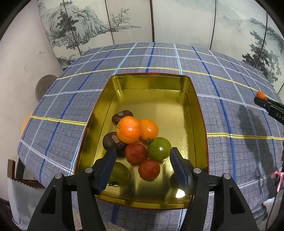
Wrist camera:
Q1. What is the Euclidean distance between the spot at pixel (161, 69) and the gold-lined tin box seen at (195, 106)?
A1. Approximately 7.6 inches

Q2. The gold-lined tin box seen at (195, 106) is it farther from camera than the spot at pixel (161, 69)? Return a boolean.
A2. False

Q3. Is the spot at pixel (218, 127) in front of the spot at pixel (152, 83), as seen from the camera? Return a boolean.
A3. True

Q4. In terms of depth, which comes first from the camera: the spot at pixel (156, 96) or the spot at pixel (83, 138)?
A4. The spot at pixel (83, 138)

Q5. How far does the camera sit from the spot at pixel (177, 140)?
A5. Approximately 7.2 inches

